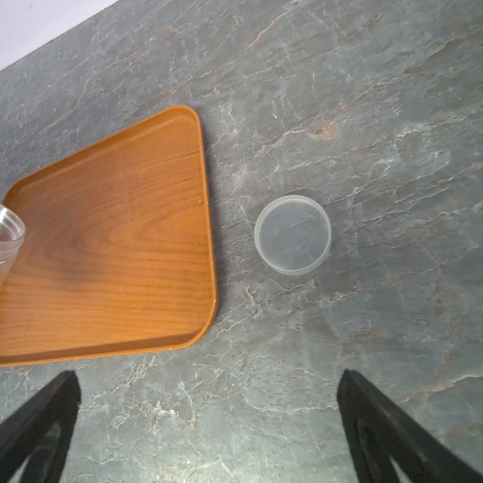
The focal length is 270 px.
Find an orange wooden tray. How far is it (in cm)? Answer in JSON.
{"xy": [111, 251], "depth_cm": 27.8}
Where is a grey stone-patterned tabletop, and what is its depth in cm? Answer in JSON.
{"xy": [446, 167], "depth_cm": 18.0}
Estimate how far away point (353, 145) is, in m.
0.209
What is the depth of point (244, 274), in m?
0.217
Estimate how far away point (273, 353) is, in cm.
19.2
